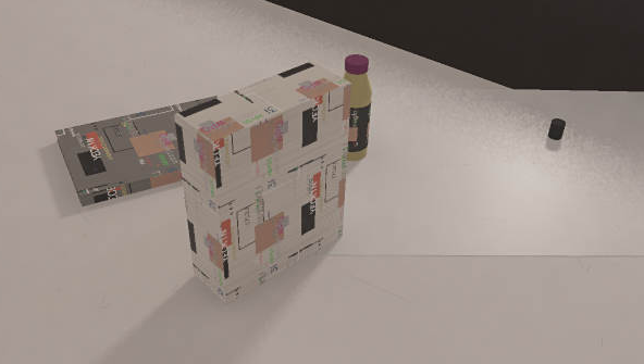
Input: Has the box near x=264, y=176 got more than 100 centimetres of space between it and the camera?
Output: no
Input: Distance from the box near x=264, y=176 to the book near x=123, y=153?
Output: about 31.8 centimetres
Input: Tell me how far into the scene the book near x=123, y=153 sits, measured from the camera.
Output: about 90.0 centimetres
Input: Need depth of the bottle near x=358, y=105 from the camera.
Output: about 87.5 centimetres
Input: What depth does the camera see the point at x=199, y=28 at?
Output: about 124.5 centimetres
